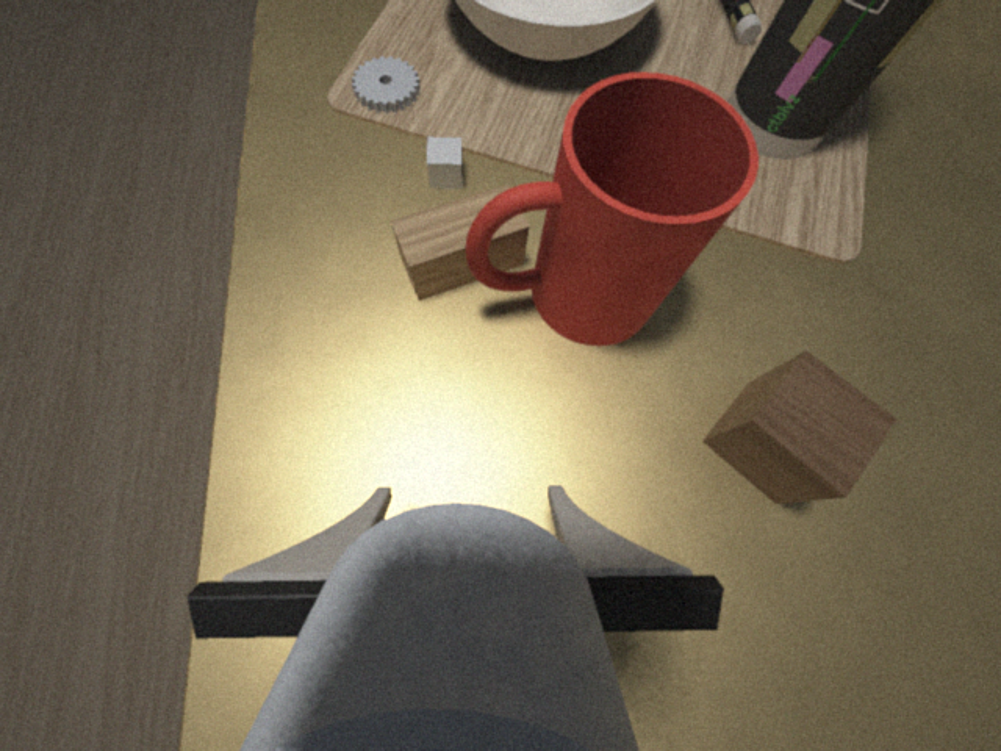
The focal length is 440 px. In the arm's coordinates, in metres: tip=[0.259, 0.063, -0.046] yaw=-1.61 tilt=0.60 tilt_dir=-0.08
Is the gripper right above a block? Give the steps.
Block: at (444, 243)
Where the gripper would land if it went straight down: (472, 500)
Offset right in the picture ≈ -0.014 m
Offset up in the picture ≈ 0.120 m
Picture right, in the arm's axes = (cos(yaw), sin(yaw)) = (cos(-1.61), sin(-1.61)) = (-0.039, -0.999)
Picture up, in the arm's axes = (-sin(yaw), cos(yaw)) = (0.999, -0.039)
Move = offset right * picture right + offset up * picture up = -0.014 * (-0.039, -0.999) + 0.120 * (0.999, -0.039) = (0.120, 0.009) m
New position = tip + move = (0.259, 0.063) + (0.120, 0.009) = (0.379, 0.072) m
Length of the move = sqrt(0.120^2 + 0.009^2) = 0.120 m
Lined up (within 0.02 m)? 0.120 >= 0.02, so no
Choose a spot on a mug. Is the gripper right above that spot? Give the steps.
Mug: at (604, 240)
Where the gripper would land if it went straight down: (472, 500)
Offset right in the picture ≈ 0.049 m
Offset up in the picture ≈ 0.085 m
Picture right, in the arm's axes = (cos(yaw), sin(yaw)) = (cos(-1.61), sin(-1.61)) = (-0.039, -0.999)
Picture up, in the arm's axes = (-sin(yaw), cos(yaw)) = (0.999, -0.039)
Move = offset right * picture right + offset up * picture up = 0.049 * (-0.039, -0.999) + 0.085 * (0.999, -0.039) = (0.083, -0.052) m
New position = tip + move = (0.259, 0.063) + (0.083, -0.052) = (0.342, 0.011) m
Length of the move = sqrt(0.083^2 + (-0.052)^2) = 0.098 m
Lined up (within 0.02 m)? 0.098 >= 0.02, so no
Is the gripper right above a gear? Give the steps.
Gear: at (387, 85)
Where the gripper would land if it went straight down: (472, 500)
Offset right in the picture ≈ -0.057 m
Offset up in the picture ≈ 0.256 m
Picture right, in the arm's axes = (cos(yaw), sin(yaw)) = (cos(-1.61), sin(-1.61)) = (-0.039, -0.999)
Picture up, in the arm's axes = (-sin(yaw), cos(yaw)) = (0.999, -0.039)
Move = offset right * picture right + offset up * picture up = -0.057 * (-0.039, -0.999) + 0.256 * (0.999, -0.039) = (0.258, 0.047) m
New position = tip + move = (0.259, 0.063) + (0.258, 0.047) = (0.517, 0.110) m
Length of the move = sqrt(0.258^2 + 0.047^2) = 0.262 m
Lined up (within 0.02 m)? 0.262 >= 0.02, so no
